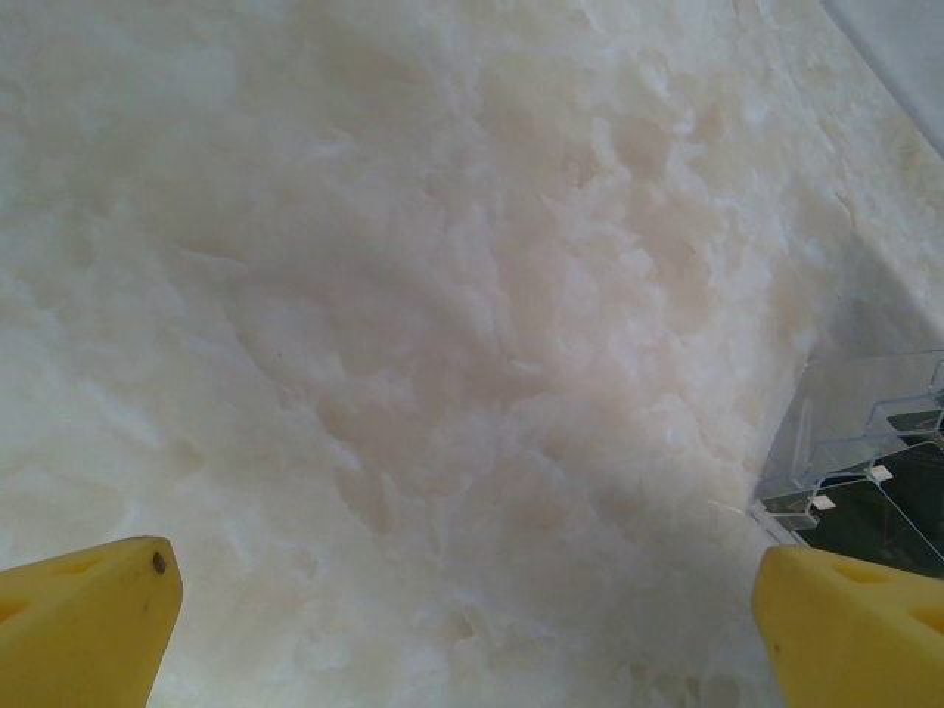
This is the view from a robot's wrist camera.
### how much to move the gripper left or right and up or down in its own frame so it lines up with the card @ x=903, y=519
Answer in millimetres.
Go 216 mm to the right and 124 mm down.

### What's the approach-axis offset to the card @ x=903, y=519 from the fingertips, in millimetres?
Roughly 152 mm.

